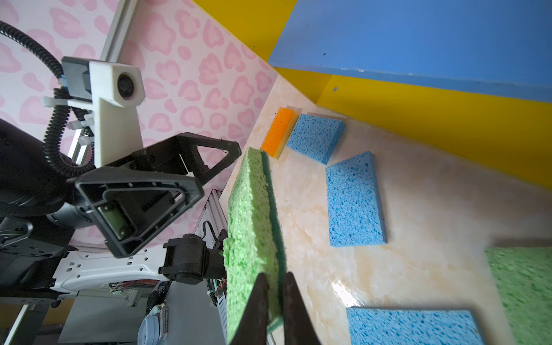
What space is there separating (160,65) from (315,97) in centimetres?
45.3

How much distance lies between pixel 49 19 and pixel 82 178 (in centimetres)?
57.6

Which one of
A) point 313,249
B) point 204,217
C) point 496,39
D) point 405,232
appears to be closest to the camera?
point 496,39

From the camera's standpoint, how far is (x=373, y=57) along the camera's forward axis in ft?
0.508

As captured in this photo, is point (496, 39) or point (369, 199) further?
point (369, 199)

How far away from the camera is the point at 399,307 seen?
0.210 meters

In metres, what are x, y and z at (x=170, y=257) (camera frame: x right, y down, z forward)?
(-0.216, 0.164, 0.402)

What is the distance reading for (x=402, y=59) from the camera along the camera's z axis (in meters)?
0.135

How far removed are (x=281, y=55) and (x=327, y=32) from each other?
94 millimetres

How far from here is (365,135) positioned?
30.4cm

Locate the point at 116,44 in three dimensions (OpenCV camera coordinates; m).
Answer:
(-0.379, -0.289, 0.463)

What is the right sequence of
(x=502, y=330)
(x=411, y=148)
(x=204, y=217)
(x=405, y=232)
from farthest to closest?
(x=204, y=217) > (x=411, y=148) > (x=405, y=232) > (x=502, y=330)

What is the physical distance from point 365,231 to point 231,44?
620mm

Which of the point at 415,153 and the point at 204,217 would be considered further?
the point at 204,217

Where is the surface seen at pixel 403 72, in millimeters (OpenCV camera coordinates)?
(88, -64, 132)

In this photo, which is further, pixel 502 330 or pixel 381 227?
pixel 381 227

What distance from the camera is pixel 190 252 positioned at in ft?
1.345

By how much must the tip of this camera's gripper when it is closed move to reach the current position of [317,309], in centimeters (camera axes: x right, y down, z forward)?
(6.3, 13.5, 18.7)

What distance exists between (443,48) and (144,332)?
97.4cm

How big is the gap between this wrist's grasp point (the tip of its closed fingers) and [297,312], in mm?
28

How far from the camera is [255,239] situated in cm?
10.7

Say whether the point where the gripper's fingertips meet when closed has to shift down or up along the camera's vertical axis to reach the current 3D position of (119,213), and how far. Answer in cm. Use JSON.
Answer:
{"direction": "up", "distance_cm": 2.2}

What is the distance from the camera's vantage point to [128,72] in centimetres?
17.1

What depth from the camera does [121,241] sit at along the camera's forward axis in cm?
14.4

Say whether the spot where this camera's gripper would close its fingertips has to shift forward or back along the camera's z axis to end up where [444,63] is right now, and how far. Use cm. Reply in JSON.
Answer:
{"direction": "forward", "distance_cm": 1.9}

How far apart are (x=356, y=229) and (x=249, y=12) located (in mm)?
330

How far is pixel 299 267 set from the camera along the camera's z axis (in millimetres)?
328
